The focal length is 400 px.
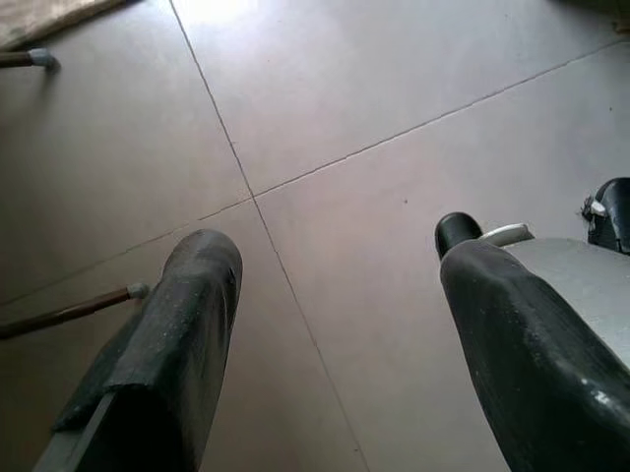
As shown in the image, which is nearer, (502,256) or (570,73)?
(502,256)

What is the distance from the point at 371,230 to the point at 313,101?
0.23m

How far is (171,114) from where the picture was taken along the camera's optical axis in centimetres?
66.4

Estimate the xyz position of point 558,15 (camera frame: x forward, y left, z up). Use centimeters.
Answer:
(57.5, -34.6, 31.5)

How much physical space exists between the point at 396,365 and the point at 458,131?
39.1 cm

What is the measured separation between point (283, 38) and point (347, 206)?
28.0 cm

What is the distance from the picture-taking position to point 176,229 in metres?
0.69

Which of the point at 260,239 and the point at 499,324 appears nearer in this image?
the point at 499,324

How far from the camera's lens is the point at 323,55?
2.042 ft

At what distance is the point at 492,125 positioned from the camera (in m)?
0.61

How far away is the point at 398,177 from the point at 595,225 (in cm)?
30.6

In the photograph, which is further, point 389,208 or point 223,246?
point 389,208

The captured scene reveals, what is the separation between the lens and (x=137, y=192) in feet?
2.28

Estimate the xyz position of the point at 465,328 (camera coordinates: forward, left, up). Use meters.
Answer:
(0.092, -0.034, -0.022)

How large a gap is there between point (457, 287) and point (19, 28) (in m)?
0.85

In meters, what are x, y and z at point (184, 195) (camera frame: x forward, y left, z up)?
(0.682, 0.227, 0.066)

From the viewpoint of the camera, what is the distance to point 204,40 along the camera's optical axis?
640mm

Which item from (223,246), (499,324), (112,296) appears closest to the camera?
(499,324)

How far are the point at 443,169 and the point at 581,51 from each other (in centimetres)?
25.2

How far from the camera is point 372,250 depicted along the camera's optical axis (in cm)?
65.6

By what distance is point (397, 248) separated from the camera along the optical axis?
65.0 cm

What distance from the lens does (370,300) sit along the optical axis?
0.67 meters

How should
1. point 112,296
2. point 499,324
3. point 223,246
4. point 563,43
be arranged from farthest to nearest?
1. point 112,296
2. point 563,43
3. point 223,246
4. point 499,324
